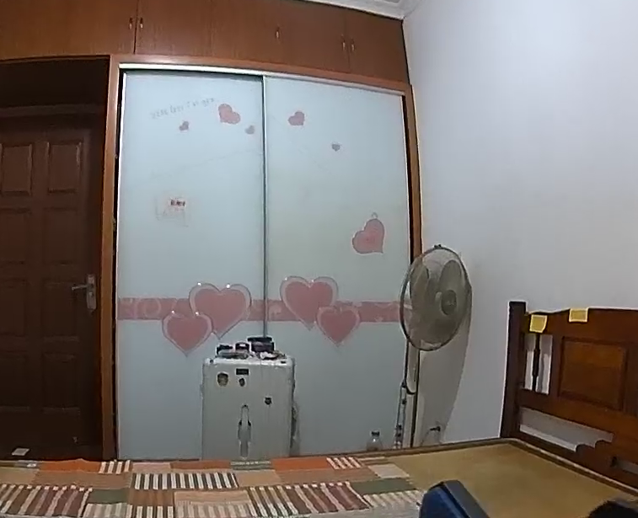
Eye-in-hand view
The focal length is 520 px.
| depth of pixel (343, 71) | 2.62 m |
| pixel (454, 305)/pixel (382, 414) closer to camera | pixel (454, 305) |
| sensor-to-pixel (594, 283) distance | 1.53 m |
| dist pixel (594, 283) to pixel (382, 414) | 1.35 m |
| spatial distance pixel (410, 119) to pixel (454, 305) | 1.10 m |
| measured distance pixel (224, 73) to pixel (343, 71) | 0.62 m |
